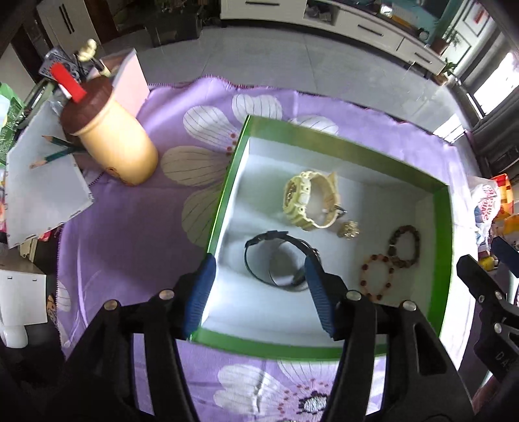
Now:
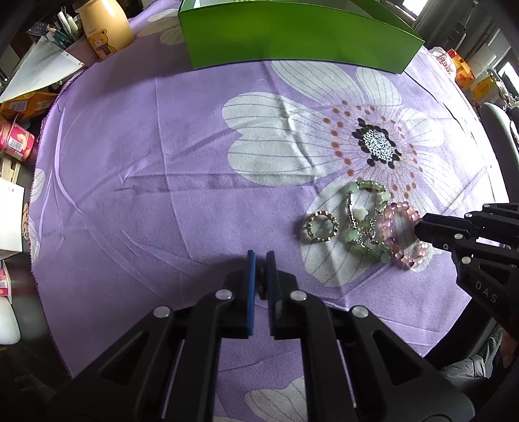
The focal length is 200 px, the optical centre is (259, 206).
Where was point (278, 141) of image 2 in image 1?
[246, 397]
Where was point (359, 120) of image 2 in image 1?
[313, 392]
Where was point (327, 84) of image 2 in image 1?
[311, 364]
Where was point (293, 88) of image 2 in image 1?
[279, 367]
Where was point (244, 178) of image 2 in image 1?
[219, 406]
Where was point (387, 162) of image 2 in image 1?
[312, 412]
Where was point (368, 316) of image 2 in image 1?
on the gripper
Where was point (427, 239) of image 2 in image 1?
moved
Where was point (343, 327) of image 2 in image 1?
on the gripper
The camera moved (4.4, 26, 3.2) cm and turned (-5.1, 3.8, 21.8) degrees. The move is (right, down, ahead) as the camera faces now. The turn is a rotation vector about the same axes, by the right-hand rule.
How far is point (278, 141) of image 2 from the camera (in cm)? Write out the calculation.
Match in image 1: (246, 397)
Lens distortion: too large to triangulate
Depth by eye ≈ 14.7 cm
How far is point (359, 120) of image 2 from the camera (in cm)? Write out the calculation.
Match in image 1: (313, 392)
Lens distortion: too large to triangulate
Depth by eye ≈ 15.7 cm
